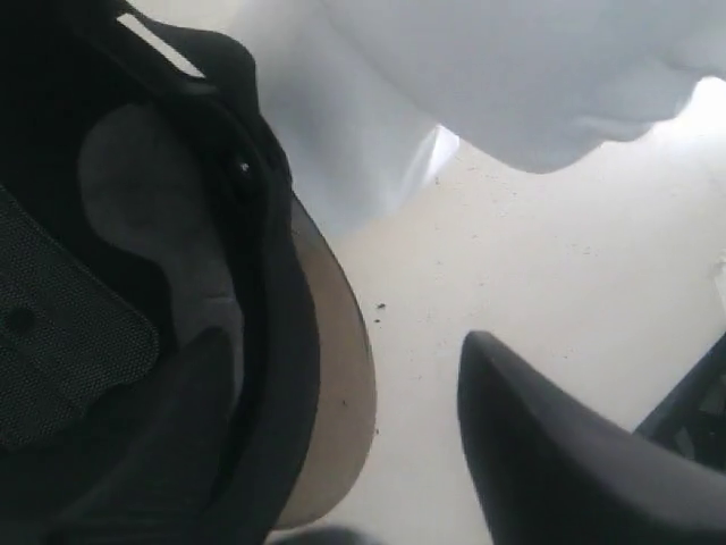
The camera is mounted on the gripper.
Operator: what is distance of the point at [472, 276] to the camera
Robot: Roughly 39.9 centimetres.
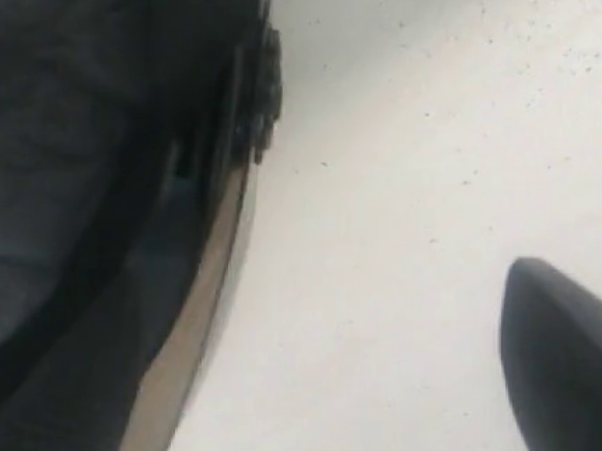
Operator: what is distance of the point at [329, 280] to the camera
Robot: Roughly 29.5 centimetres.
